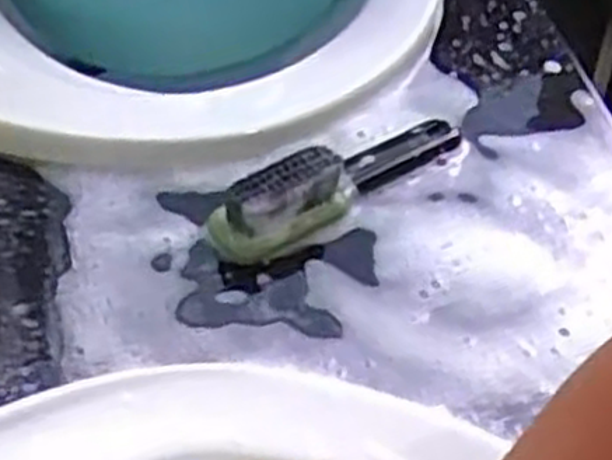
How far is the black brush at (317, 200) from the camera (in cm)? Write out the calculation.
Edge pixels: (212, 248), (456, 127)
Physical size across the view ≈ 14.7 cm
Size in the image = √((456 − 212)² + (248 − 127)²) = 272 px
Focal length ≈ 1060 px
Depth = focal length × physical size ÷ size in the image = 1060 × 14.7 ÷ 272 = 57.3 cm
